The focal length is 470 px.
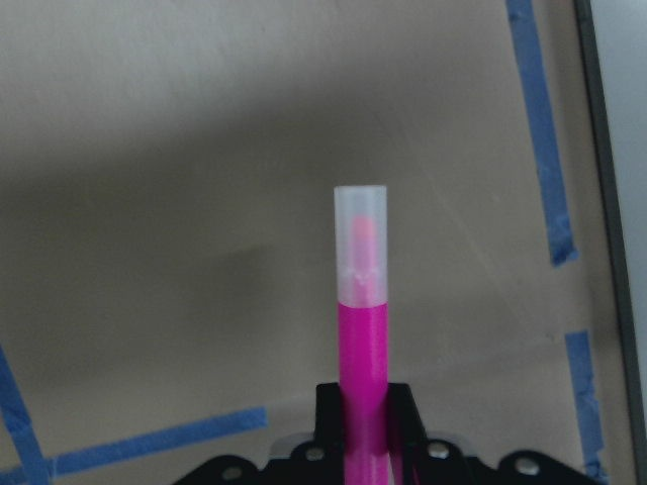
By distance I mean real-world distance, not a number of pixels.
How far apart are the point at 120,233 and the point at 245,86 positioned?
0.252 ft

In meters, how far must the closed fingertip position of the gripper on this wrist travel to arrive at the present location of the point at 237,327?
0.07

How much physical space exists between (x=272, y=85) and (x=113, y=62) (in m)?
0.06

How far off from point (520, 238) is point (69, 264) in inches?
7.26

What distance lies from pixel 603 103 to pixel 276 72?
12.8 cm

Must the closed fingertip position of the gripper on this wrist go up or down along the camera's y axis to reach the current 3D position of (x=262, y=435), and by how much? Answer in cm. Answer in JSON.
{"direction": "down", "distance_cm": 2.6}

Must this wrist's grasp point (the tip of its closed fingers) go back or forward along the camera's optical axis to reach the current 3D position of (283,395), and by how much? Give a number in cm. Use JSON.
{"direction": "forward", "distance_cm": 4.0}

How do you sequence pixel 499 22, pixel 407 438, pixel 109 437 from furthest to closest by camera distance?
pixel 109 437 → pixel 499 22 → pixel 407 438

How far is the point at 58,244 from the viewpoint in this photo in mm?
187

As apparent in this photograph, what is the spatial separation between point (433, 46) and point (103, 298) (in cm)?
16.6

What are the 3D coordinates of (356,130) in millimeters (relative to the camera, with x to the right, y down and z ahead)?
(11, -44, 185)

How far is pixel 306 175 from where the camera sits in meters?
0.19

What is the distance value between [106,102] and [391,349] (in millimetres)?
151

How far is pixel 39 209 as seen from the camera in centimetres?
18.5

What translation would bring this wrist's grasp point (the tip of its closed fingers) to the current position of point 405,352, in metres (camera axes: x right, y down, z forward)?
(0.021, -0.011, 0.039)

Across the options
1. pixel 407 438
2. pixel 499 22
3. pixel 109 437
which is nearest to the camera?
pixel 407 438

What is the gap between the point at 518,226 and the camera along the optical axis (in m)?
0.19

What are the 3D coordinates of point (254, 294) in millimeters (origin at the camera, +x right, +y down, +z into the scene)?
(-30, 22, 193)

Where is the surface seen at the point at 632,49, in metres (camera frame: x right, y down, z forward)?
(0.115, -0.073, 0.175)

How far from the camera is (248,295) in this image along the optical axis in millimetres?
193

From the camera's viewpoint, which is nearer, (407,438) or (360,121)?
(407,438)

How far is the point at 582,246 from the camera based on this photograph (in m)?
0.20

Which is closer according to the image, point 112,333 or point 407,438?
point 407,438

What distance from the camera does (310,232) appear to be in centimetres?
19.0

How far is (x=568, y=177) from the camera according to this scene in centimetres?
19.0

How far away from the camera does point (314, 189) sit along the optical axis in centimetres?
18.7
